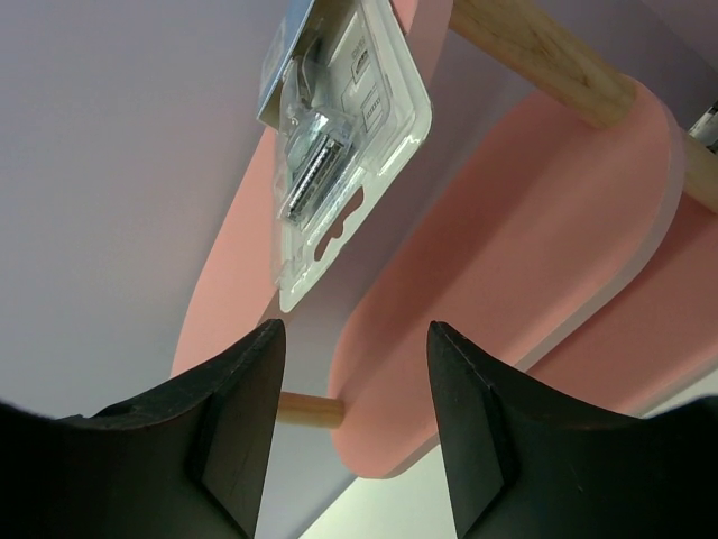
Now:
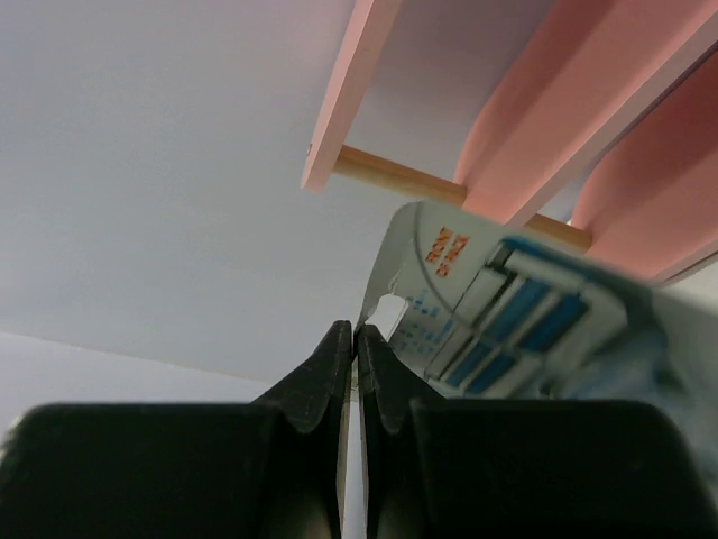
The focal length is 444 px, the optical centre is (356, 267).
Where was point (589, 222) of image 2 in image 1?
hidden
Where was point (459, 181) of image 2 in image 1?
[335, 393]
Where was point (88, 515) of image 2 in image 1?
on the gripper
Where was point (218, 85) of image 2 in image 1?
[48, 312]
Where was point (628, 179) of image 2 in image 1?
hidden
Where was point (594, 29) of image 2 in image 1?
[450, 287]
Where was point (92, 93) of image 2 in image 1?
out of view
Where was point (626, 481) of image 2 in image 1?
on the gripper
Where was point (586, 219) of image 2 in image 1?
hidden
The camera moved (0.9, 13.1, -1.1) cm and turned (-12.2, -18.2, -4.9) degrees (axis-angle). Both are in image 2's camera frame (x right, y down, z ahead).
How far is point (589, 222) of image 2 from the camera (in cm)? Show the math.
In image 1: hidden, so can't triangulate
Estimated depth ≈ 51.2 cm
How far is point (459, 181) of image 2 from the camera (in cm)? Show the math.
In image 1: (335, 393)
Lens distortion: small
Corrected for the turn = (335, 393) rotated by (12.2, 18.2, 4.9) degrees = (471, 301)
Disparity in y = 301 − 181 = 120 px
Pixels from centre = 301 − 267 = 34 px
Depth = (focal length × move down − pixels from centre × move ahead) ÷ disparity = (444 × 13.1 − 34 × (-1.1)) ÷ 120 = (5816.4 − (-37.4)) ÷ 120 = 5853.8 ÷ 120 = 48.8 cm
